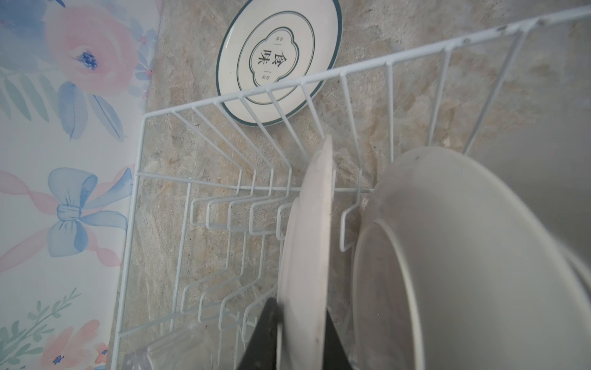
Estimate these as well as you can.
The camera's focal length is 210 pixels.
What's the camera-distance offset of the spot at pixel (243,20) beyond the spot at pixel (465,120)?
My estimate is 9.6 centimeters.
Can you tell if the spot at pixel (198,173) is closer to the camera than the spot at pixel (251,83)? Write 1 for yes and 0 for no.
0
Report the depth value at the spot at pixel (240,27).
It's about 28.3 centimeters away.
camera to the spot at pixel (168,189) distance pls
I'd estimate 36.1 centimeters.
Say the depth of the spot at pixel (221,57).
About 28.7 centimeters.
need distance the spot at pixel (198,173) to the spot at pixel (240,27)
My estimate is 20.5 centimeters.
